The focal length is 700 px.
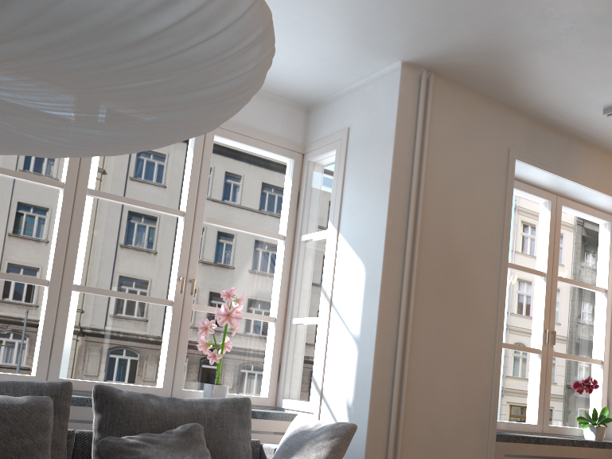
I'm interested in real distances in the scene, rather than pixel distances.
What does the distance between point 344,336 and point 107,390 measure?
4.32 ft

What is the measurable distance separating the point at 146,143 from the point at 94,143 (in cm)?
11

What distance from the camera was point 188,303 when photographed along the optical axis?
411 centimetres

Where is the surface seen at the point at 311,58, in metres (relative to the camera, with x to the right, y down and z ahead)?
(0.03, -0.95, 4.06)

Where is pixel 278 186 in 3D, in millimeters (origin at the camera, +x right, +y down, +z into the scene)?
(-2099, -3277, 55708)

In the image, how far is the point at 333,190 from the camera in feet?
14.1

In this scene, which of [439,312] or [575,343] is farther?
[575,343]

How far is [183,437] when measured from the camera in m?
3.16

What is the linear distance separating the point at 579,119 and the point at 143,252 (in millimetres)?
51136

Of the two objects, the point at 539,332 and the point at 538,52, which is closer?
the point at 538,52

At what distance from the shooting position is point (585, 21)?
3371mm

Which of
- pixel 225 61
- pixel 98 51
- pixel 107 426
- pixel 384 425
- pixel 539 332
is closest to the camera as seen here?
pixel 98 51

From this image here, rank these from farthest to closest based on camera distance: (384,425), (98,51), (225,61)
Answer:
1. (384,425)
2. (225,61)
3. (98,51)

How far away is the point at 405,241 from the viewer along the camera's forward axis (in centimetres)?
382

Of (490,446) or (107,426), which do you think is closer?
(107,426)

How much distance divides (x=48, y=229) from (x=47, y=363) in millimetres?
54392

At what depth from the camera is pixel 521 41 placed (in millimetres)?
3607

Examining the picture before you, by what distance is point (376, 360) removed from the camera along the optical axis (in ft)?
11.9

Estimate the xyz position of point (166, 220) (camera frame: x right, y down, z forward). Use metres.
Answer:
(-10.58, -0.65, 54.25)

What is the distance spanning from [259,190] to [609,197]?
51.0 meters

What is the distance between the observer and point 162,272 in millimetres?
53447

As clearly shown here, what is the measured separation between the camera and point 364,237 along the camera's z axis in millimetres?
3916

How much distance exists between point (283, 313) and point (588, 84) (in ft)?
7.30
